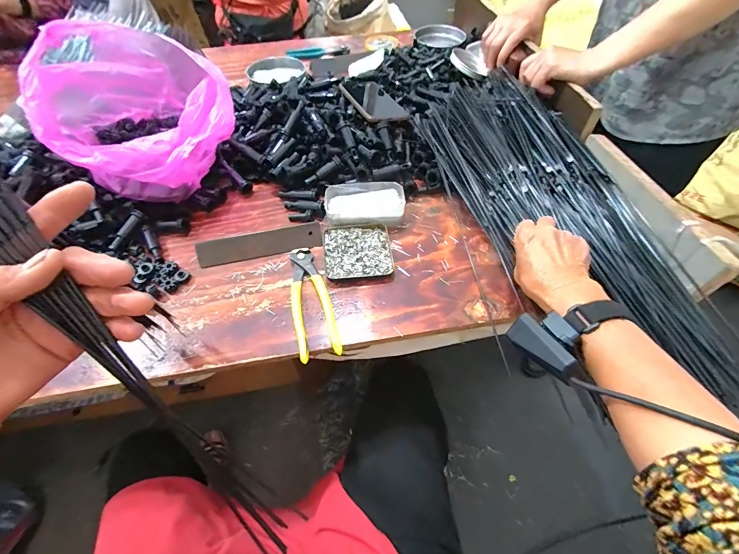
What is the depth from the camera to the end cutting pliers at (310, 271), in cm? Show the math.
Opposite edges: (309, 249), (334, 352)
Actual size parallel to the image plane ≈ 13.8 cm
Apparent size = sqrt((334 - 309)^2 + (352 - 249)^2) = 106 px
Focal length ≈ 340 px
Depth = focal length * actual size / apparent size = 340 * 13.8 / 106 = 44.3 cm
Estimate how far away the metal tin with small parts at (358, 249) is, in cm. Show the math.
Opposite edges: (323, 252), (392, 253)
Actual size parallel to the image plane ≈ 10.0 cm
Apparent size = sqrt((392 - 323)^2 + (253 - 252)^2) = 69 px
Depth = focal length * actual size / apparent size = 340 * 10.0 / 69 = 49.3 cm
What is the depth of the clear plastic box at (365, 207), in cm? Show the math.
Opposite edges: (324, 204), (405, 204)
Actual size parallel to the image plane ≈ 12.5 cm
Apparent size = 405 - 324 = 81 px
Depth = focal length * actual size / apparent size = 340 * 12.5 / 81 = 52.5 cm
